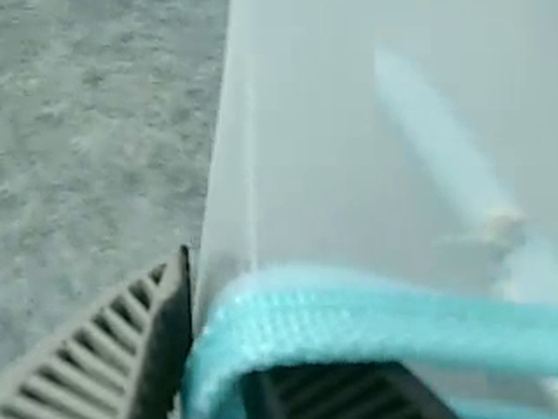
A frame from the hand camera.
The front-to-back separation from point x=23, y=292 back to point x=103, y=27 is 3.6 centimeters.
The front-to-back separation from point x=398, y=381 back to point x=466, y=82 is 12.6 centimeters.
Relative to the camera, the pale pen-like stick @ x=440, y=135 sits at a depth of 21.4 centimeters.
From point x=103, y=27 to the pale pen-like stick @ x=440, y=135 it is 10.5 centimeters.
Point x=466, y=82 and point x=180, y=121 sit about 8.3 centimeters from each other.
